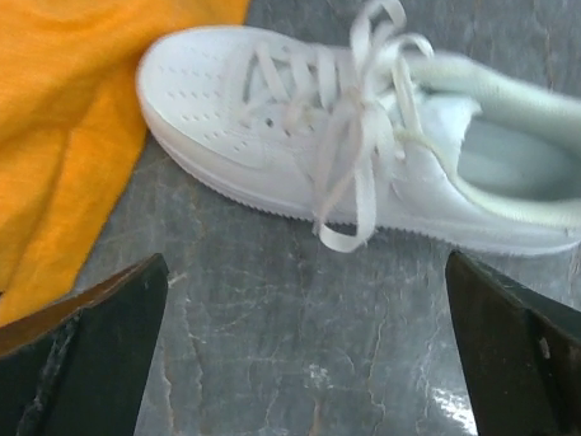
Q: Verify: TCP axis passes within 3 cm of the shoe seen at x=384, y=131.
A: No.
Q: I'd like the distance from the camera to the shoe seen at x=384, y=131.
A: Approx. 22.0 cm.
